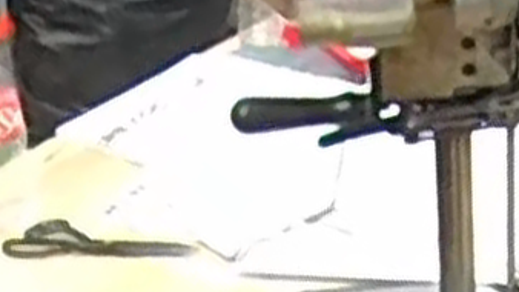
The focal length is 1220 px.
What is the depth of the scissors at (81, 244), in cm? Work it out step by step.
Opposite edges: (1, 248), (195, 246)
Physical size across the view: about 22.7 cm
Size in pixels = sqrt((195 - 1)^2 + (248 - 246)^2) = 194 px
Distance from the camera = focal length * physical size / size in pixels = 1220 * 22.7 / 194 = 142.8 cm
